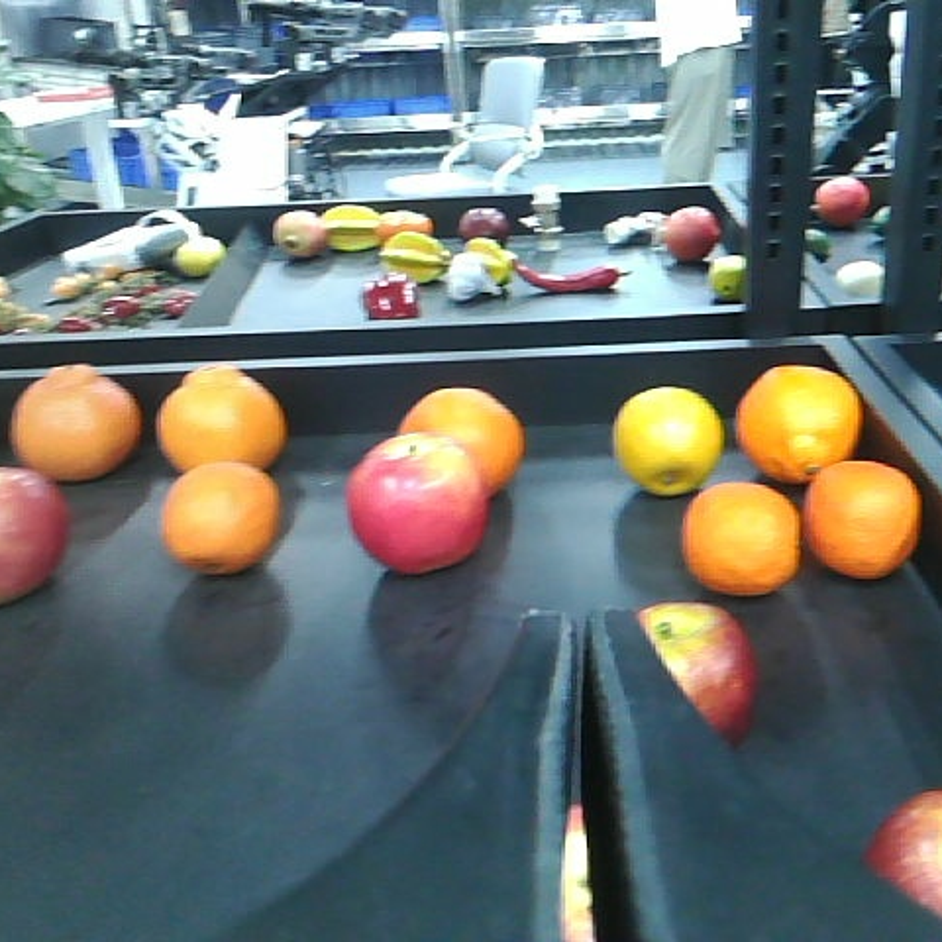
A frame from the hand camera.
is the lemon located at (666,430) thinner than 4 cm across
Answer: no
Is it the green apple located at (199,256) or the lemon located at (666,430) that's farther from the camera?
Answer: the green apple
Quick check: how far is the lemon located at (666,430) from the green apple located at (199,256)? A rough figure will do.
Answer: 101 cm
